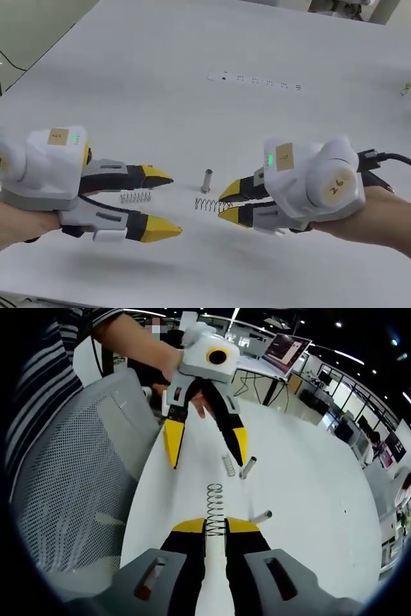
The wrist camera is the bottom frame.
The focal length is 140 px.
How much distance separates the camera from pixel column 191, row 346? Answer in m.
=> 0.124
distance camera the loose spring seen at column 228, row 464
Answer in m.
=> 0.285
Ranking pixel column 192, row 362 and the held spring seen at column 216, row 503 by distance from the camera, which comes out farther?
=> held spring seen at column 216, row 503
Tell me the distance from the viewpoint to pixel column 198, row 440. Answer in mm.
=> 319
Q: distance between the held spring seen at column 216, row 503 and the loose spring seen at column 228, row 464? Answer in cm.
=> 9.3
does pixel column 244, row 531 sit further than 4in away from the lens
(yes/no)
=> No.
